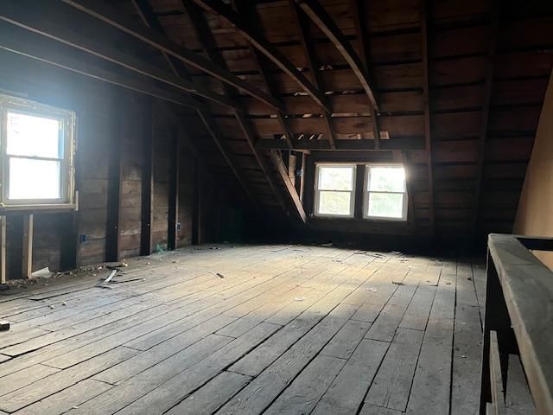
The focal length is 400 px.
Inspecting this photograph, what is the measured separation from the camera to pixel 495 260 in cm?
99

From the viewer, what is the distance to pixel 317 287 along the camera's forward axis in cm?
385

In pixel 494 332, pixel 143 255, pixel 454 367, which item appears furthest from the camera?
pixel 143 255

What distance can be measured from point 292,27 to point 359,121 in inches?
56.0

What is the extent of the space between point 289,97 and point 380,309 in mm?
2675

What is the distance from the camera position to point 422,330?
8.84 feet

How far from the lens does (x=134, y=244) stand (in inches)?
204

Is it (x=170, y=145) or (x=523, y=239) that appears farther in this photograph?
(x=170, y=145)

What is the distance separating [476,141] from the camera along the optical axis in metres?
4.39

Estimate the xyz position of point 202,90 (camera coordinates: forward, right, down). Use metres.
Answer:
(4.27, -0.79, -1.25)

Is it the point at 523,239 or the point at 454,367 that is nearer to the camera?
the point at 523,239

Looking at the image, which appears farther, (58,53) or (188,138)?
(188,138)

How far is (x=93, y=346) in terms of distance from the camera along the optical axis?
2.29 meters

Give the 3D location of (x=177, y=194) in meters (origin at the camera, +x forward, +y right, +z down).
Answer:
(5.82, -1.44, -0.20)

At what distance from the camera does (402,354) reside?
229 cm

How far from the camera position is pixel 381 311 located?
3113 millimetres

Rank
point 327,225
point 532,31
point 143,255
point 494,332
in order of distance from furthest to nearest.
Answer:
point 327,225
point 143,255
point 532,31
point 494,332

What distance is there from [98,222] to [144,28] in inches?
94.6

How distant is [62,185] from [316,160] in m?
4.15

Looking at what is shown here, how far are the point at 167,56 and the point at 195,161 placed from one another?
2002mm

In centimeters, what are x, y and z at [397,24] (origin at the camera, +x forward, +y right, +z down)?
(352, 107, -161)

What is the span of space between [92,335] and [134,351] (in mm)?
406

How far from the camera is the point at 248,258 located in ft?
17.7
